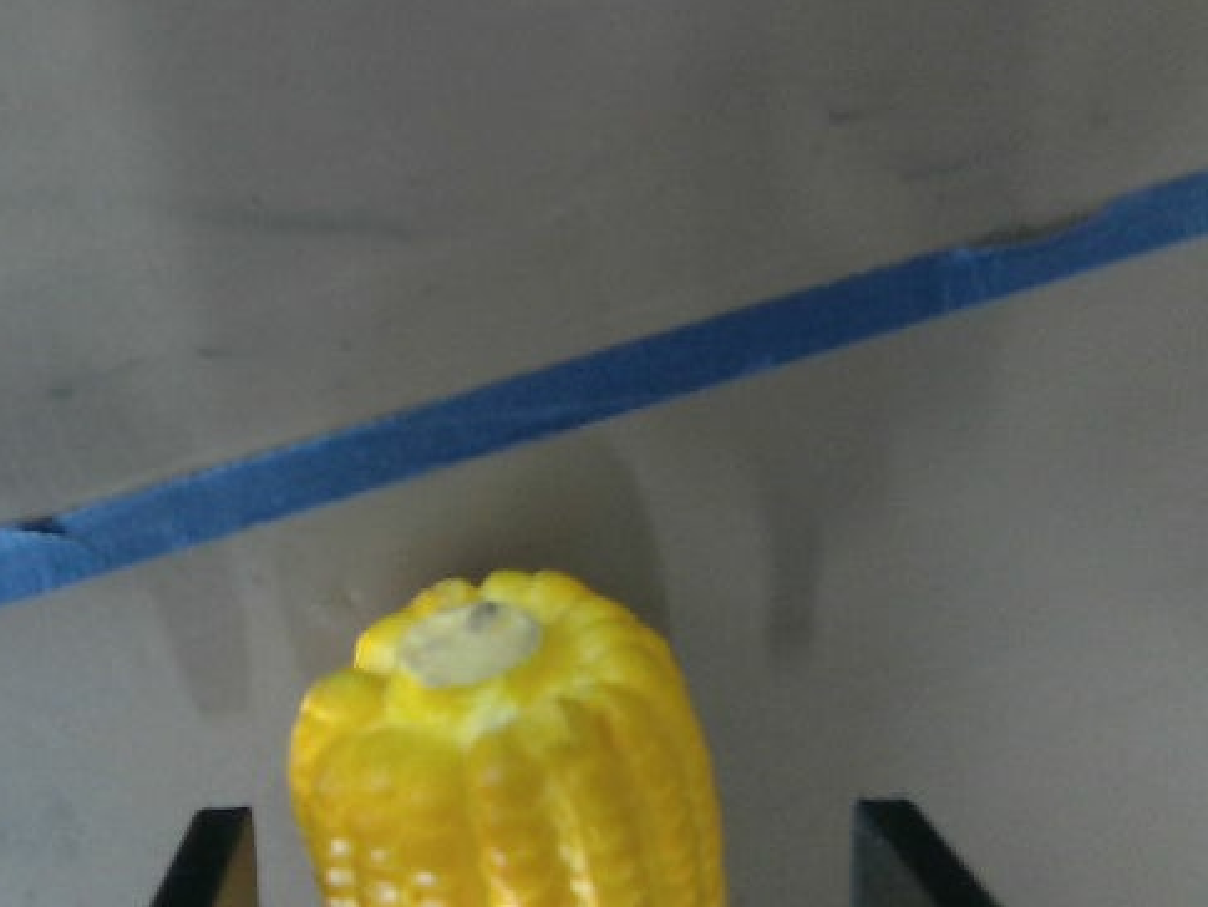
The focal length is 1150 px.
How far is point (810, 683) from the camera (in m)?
0.18
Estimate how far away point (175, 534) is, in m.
0.15
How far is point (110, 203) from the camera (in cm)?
13.0
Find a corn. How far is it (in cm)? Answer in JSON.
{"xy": [504, 791], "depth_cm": 12.4}
